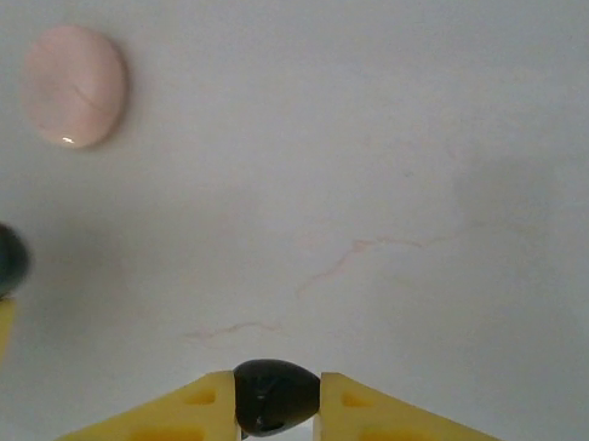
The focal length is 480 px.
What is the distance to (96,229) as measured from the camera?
0.673 ft

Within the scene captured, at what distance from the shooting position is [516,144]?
144 millimetres

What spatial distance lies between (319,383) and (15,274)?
0.091m

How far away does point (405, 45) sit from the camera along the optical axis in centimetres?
15.4

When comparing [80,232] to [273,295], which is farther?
[80,232]

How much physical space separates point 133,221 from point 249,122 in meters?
0.066

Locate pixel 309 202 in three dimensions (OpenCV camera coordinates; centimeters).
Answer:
(0.5, -0.6, 16.8)

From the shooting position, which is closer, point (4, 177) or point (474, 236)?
point (474, 236)

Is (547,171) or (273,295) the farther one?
(273,295)

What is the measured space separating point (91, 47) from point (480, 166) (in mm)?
148

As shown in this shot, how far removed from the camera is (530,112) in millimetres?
142

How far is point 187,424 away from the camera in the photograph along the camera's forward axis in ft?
0.228

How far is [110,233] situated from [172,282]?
0.123 ft

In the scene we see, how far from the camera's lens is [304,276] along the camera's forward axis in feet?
0.560

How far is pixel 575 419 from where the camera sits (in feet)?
0.465

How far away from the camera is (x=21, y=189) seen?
22.2 centimetres

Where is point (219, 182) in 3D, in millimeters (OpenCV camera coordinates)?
(-29, -15, 181)

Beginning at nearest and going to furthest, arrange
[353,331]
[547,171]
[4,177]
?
[547,171]
[353,331]
[4,177]

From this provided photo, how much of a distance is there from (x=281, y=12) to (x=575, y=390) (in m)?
0.154

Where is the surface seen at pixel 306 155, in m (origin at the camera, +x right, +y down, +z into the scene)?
(0.004, -0.023, 0.168)

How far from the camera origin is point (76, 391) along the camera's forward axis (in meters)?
0.215

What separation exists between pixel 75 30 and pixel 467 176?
0.511ft

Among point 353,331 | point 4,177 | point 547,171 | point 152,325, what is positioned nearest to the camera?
point 547,171
